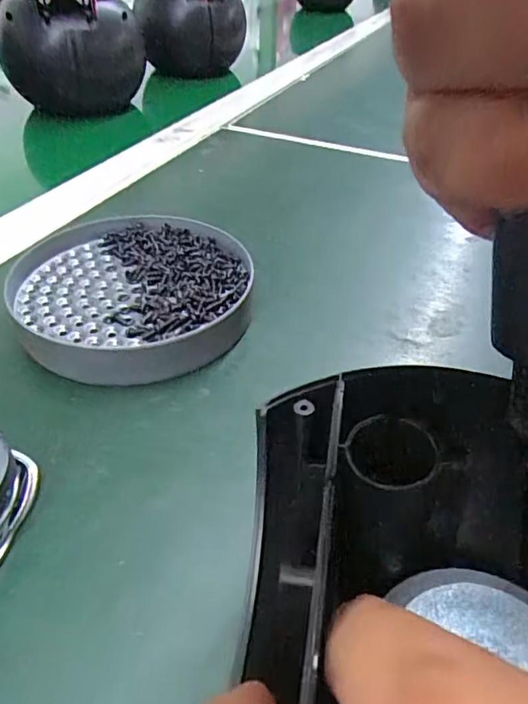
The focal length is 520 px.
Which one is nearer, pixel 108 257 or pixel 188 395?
pixel 188 395

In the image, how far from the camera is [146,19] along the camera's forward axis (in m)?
0.555

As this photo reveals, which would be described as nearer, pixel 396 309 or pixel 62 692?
pixel 62 692

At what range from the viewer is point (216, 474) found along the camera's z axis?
0.187m

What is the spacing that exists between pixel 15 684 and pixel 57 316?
5.75 inches

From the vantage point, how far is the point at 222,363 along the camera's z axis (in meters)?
0.232

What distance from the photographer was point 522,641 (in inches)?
3.91

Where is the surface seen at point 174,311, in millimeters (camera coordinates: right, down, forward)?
(-40, -18, 235)

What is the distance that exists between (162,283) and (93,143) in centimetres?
35.2

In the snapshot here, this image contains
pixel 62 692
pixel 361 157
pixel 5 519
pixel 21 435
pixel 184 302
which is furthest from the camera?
pixel 361 157

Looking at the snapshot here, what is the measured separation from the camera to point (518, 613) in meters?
0.103

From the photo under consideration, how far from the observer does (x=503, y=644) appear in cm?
10.0

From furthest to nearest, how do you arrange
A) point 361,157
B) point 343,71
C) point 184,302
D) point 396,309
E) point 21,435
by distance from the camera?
point 343,71, point 361,157, point 396,309, point 184,302, point 21,435

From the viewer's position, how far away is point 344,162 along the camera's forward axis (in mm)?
417

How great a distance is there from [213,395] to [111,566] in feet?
0.257

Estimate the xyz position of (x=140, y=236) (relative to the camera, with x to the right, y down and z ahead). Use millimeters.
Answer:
(-67, -62, 282)

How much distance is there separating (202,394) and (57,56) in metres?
0.378

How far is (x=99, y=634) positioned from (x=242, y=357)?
12.3 centimetres

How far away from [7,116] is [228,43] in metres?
0.473

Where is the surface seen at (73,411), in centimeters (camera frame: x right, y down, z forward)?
(-7.6, 2.4, 21.0)

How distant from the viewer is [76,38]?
0.416 m

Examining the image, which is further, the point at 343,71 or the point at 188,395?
the point at 343,71

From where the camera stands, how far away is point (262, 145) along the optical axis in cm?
44.3
